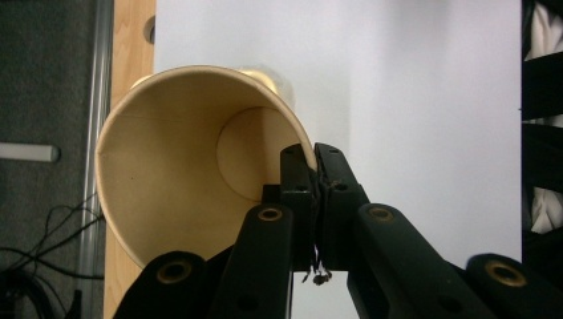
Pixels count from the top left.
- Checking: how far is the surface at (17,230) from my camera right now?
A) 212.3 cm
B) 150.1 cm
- B) 150.1 cm
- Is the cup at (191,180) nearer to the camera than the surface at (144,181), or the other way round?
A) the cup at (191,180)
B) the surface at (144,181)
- B) the surface at (144,181)
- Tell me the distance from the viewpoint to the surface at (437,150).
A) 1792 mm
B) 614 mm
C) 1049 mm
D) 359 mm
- D) 359 mm
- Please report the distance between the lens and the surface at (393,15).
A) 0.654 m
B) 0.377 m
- B) 0.377 m
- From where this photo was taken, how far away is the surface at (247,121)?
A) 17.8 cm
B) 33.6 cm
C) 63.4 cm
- A) 17.8 cm
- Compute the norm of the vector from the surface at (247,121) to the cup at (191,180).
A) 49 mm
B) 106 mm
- A) 49 mm
